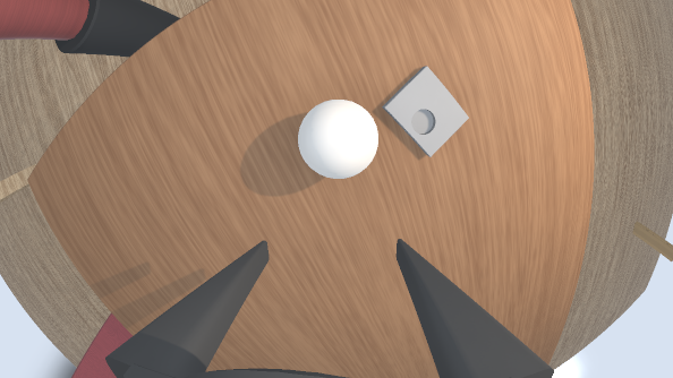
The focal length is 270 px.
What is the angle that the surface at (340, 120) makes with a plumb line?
56°
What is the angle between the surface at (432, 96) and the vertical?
90°
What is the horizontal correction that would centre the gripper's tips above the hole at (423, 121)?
111 mm
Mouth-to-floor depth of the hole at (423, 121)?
6 mm
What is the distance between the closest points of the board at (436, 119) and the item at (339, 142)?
23 mm
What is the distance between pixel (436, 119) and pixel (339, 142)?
115 mm
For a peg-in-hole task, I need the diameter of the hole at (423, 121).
25 mm
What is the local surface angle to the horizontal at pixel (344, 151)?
8°
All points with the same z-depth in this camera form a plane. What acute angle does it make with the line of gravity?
70°
